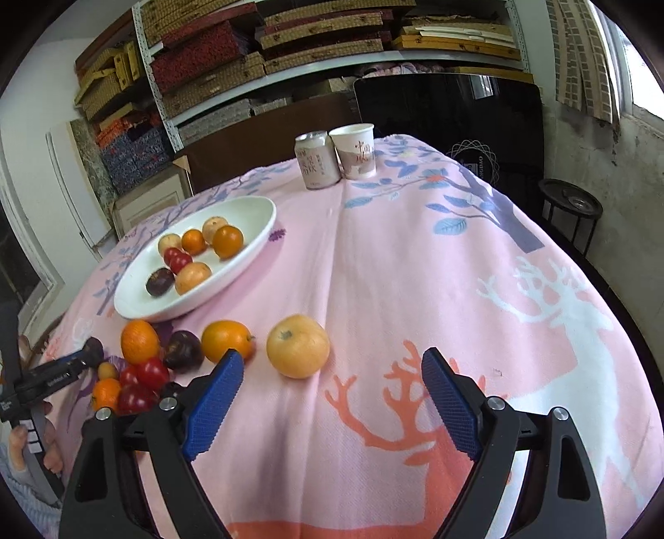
Question: Am I right that the surface at (207, 184) is closer to the camera than the surface at (437, 429), or not? True or false?
Answer: False.

Question: Depth comparison between the surface at (539, 169) and the surface at (232, 409): which is farther? Answer in a sentence.
Answer: Of the surface at (539, 169) and the surface at (232, 409), the camera is farther from the surface at (539, 169).

Question: Find the difference in distance from the camera, the surface at (186, 191) versus the surface at (284, 442). A rough figure will do. Answer in a sentence.
Answer: The front-to-back separation from the surface at (284, 442) back to the surface at (186, 191) is 93 centimetres.

Question: Where along the depth axis is the surface at (518, 145), counting from the camera? A rough figure will do. Answer in a sentence.
Answer: The depth at the surface at (518, 145) is 87 centimetres.

